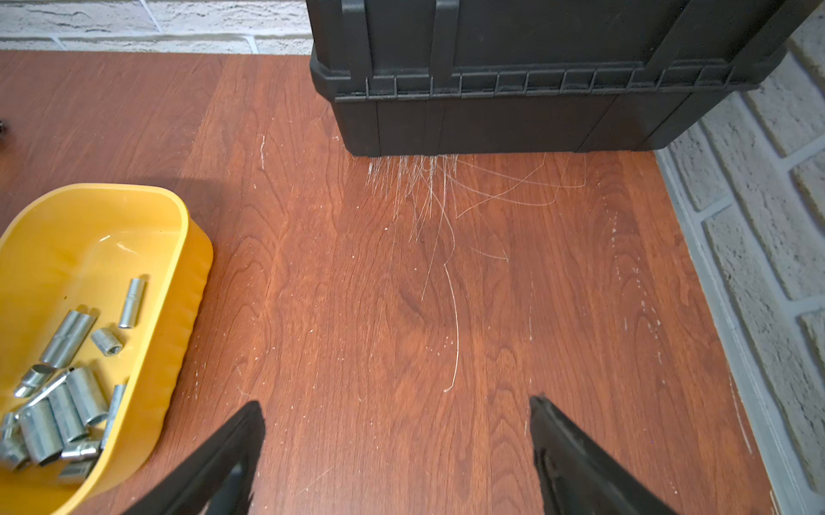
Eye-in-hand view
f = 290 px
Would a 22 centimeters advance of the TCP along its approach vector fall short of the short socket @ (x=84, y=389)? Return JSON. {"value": false}
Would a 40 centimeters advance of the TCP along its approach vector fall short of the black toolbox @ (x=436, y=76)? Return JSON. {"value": false}
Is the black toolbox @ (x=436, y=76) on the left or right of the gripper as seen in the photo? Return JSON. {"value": "right"}
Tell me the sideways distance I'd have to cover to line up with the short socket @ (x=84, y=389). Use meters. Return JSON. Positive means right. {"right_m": -0.28}
